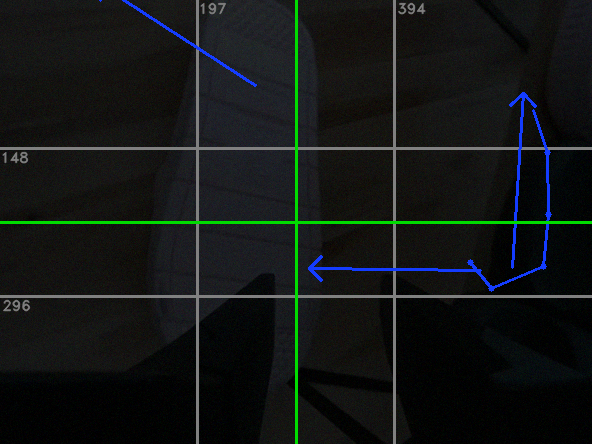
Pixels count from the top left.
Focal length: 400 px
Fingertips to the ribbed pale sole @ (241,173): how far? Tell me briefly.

Around 13.9cm, I'd say.

